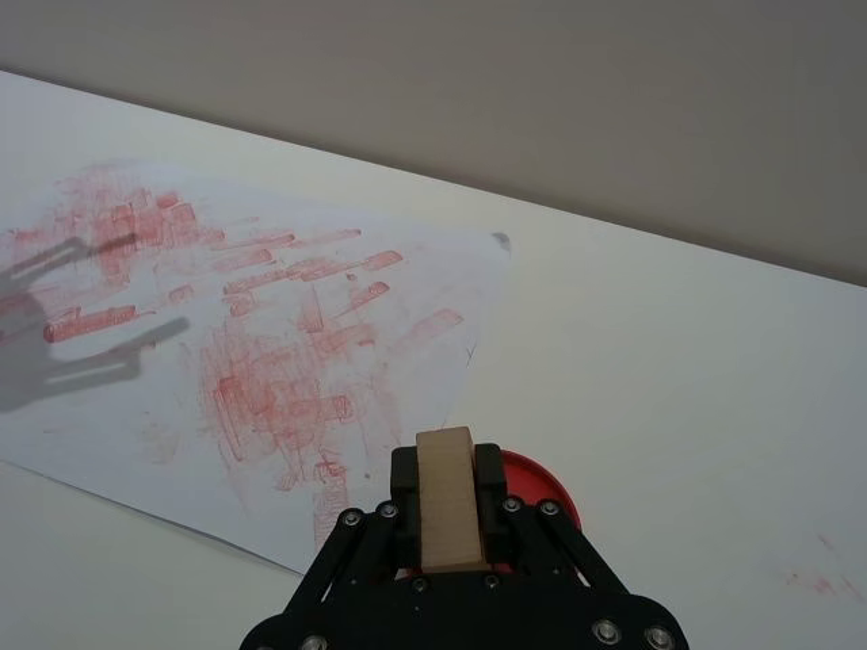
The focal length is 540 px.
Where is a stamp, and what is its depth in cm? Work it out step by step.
Position in the image: (447, 504)
Edge pixels: (418, 504), (474, 497)
Apparent span = √((474 − 418)² + (504 − 497)²) = 56 px
Actual span ≈ 1.6 cm
Depth = focal length × actual span / apparent span = 540 × 1.6 / 56 = 15.4 cm
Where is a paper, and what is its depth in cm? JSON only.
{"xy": [270, 310], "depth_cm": 27.3}
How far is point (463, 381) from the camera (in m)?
0.245
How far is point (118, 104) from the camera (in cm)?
40.7
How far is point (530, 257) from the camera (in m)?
0.295
